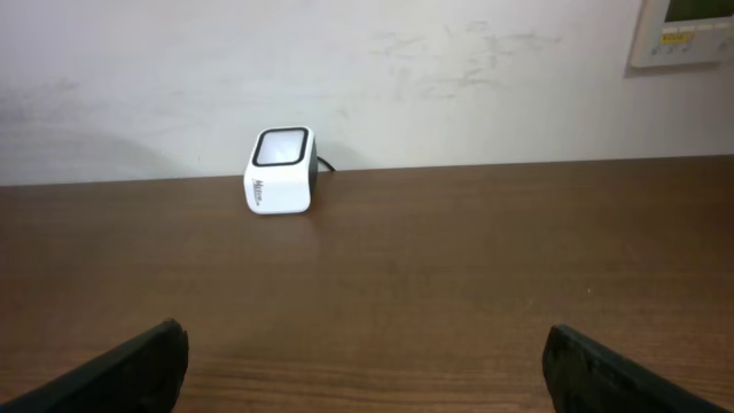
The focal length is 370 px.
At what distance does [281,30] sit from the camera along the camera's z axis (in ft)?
1.742

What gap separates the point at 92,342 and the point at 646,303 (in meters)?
0.498

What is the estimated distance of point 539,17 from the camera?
495 millimetres

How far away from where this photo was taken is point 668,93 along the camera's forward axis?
0.529 m

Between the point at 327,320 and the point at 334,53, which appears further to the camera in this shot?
the point at 334,53

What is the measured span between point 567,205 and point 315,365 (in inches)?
14.66

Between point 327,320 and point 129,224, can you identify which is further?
point 129,224

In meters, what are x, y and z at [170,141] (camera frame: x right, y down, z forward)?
(-0.333, -0.109, 0.638)

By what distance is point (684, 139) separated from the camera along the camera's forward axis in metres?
0.560

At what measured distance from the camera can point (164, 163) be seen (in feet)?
2.168

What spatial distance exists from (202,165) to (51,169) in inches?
11.79

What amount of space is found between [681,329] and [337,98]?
1.590 ft

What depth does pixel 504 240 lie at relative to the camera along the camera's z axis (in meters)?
0.423

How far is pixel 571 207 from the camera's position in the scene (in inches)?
18.62

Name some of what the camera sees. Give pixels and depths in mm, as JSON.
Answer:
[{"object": "white wall", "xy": [344, 69], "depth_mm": 551}, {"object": "wall panel", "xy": [686, 29], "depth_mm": 478}]

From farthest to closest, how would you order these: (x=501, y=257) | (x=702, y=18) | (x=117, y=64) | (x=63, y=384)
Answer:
(x=117, y=64), (x=702, y=18), (x=501, y=257), (x=63, y=384)

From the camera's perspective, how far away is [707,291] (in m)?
0.329

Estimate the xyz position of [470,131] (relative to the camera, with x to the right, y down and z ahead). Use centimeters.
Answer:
(16.8, -11.6, 58.3)
